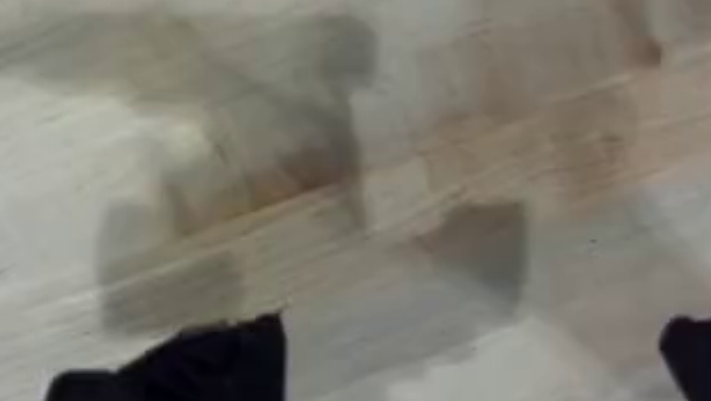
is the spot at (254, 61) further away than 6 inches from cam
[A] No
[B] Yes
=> [B]
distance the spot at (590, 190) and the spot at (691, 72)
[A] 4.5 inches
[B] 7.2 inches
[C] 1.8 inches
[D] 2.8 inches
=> [D]
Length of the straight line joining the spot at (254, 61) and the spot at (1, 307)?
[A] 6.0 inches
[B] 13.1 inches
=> [A]
